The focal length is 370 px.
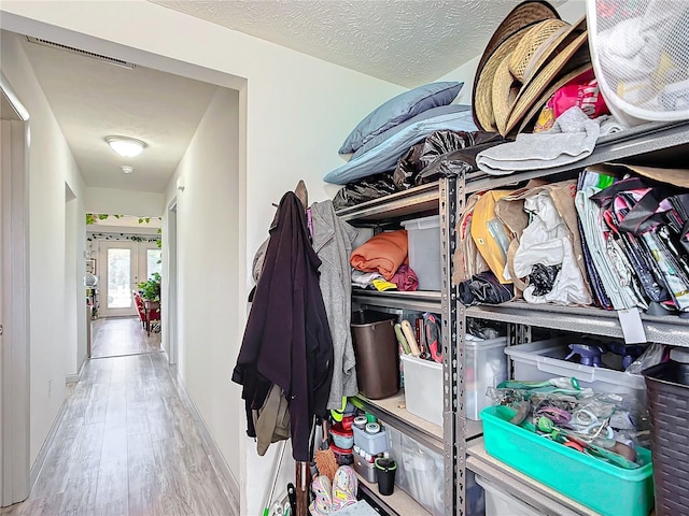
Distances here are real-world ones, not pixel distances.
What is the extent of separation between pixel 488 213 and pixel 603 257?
0.31 m

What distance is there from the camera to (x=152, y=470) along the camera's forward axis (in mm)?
2486

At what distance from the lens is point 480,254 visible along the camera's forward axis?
1.04 meters

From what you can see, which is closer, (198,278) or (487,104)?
(487,104)

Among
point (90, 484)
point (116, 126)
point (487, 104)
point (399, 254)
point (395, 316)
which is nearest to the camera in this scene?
point (487, 104)

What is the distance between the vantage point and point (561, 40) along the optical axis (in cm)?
89

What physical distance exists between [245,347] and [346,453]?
0.74 metres

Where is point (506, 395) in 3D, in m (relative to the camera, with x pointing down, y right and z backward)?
(0.41, 0.48, -1.09)

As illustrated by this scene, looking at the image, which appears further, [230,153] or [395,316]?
[230,153]

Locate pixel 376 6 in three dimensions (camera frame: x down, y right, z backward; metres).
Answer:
(-1.00, 0.13, -1.46)

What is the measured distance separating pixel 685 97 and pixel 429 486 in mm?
1372

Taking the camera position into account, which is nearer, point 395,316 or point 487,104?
point 487,104

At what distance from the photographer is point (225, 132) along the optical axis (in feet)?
7.98

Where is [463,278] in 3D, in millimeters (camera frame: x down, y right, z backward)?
(62, 350, -1082)

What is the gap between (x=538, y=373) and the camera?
1102mm

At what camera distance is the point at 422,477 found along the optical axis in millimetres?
1395

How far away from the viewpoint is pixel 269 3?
146 cm

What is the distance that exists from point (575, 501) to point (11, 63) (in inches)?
116

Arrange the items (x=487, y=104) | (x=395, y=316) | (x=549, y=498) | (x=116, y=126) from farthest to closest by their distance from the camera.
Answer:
1. (x=116, y=126)
2. (x=395, y=316)
3. (x=487, y=104)
4. (x=549, y=498)

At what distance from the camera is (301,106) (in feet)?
6.09

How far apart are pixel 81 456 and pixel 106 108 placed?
2594 mm

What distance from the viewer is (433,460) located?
4.44ft

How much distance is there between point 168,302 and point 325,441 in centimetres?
414
